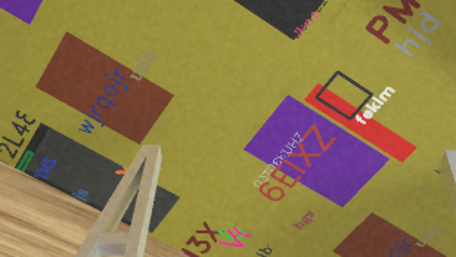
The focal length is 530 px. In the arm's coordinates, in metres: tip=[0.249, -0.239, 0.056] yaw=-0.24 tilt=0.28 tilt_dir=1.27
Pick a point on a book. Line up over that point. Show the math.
Book: pixel (266, 74)
Spot straight below the gripper: (289, 67)
Error right in the picture ≈ -0.009 m
Error up in the picture ≈ -0.002 m
Picture right, in the arm's axes = (cos(yaw), sin(yaw)) = (cos(-0.24), sin(-0.24)) = (0.971, -0.238)
Picture up, in the arm's axes = (-sin(yaw), cos(yaw)) = (0.238, 0.971)
Move = error right * picture right + error up * picture up = -0.009 * (0.971, -0.238) + (-0.002) * (0.238, 0.971) = (-0.009, 0.000) m
New position = tip + move = (0.249, -0.239) + (-0.009, 0.000) = (0.240, -0.239) m
Distance to move = sqrt((-0.009)^2 + 0.000^2) = 0.009 m
Lined up already (within 0.02 m)? 0.009 < 0.02, so yes
